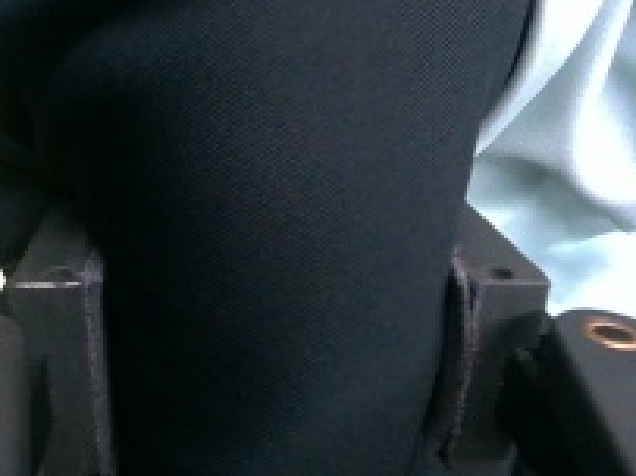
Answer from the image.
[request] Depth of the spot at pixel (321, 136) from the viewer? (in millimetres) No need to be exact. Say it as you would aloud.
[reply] Eighty millimetres
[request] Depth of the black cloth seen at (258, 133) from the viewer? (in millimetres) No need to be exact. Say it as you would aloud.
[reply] Seventy-eight millimetres
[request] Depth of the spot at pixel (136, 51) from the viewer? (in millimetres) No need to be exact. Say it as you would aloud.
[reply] Seventy-six millimetres
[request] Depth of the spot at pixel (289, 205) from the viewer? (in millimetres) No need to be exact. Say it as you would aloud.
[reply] Eighty millimetres
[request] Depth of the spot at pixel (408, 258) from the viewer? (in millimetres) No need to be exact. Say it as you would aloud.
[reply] Eighty-six millimetres
